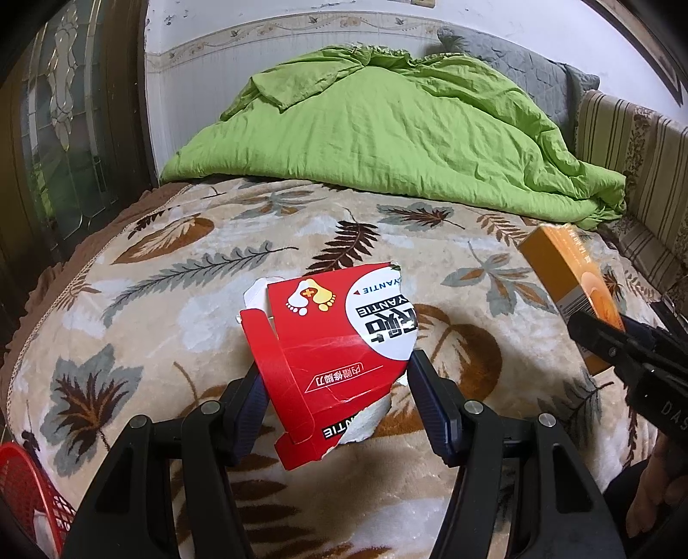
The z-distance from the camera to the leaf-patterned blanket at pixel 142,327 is 0.200m.
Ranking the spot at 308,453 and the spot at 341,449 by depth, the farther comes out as the spot at 341,449.
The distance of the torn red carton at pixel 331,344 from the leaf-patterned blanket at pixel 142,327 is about 0.211m.
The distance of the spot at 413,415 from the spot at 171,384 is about 0.175m.
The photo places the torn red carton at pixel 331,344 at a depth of 0.107m.
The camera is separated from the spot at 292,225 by 0.338m.
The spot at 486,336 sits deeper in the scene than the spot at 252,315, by 0.098m.
